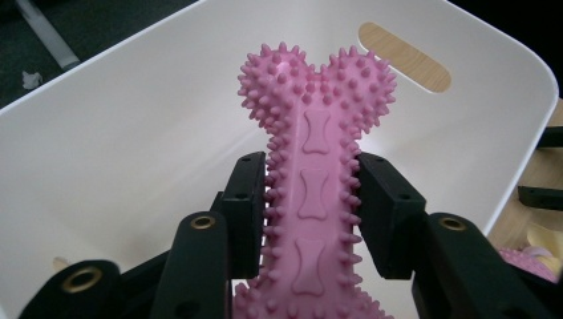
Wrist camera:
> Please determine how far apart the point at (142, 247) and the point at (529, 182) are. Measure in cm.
37.6
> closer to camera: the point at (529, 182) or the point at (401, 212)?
point at (401, 212)
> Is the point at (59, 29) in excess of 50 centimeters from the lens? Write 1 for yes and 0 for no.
1
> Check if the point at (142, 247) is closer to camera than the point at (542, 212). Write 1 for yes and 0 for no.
1
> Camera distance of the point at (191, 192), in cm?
25.8
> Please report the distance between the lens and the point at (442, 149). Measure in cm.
23.8
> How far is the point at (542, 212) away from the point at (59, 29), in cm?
171.9
